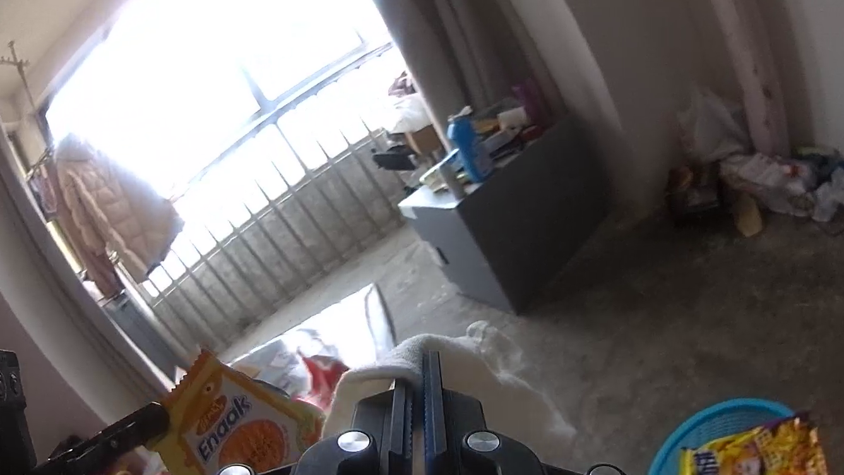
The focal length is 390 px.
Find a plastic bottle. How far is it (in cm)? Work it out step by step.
Position in the image: (476, 162)
Endpoints: (455, 115), (483, 180)
Apparent span = √((483 - 455)² + (180 - 115)²) = 71 px
True span ≈ 19.4 cm
Distance from the camera = focal length · true span / apparent span = 390 · 19.4 / 71 = 106.6 cm
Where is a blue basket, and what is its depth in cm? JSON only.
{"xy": [736, 415], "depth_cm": 38.5}
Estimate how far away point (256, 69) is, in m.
2.062
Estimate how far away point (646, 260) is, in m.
1.005
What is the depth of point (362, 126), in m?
2.249
